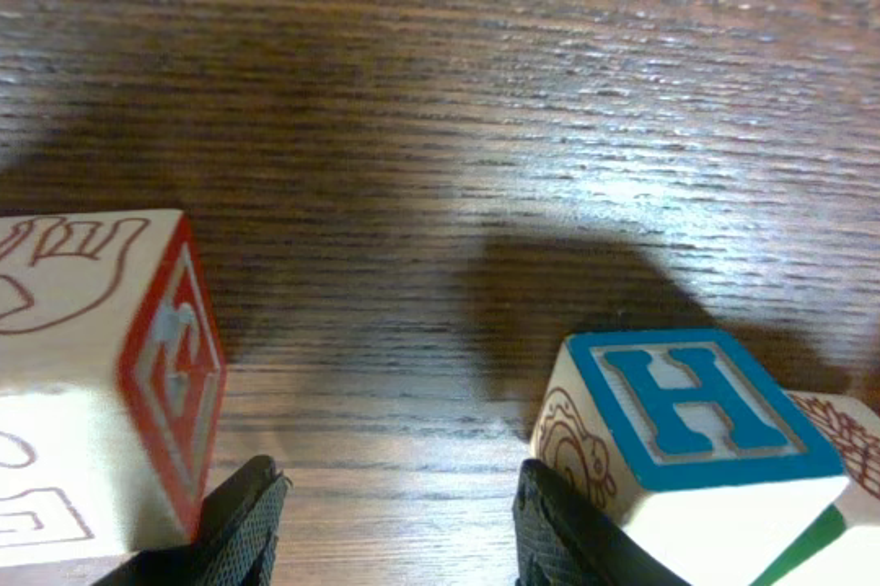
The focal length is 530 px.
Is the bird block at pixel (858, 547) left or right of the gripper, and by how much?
7.3cm to the right
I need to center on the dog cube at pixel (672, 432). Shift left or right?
right
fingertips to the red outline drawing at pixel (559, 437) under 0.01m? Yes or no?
no
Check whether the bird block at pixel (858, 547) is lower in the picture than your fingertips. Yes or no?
yes
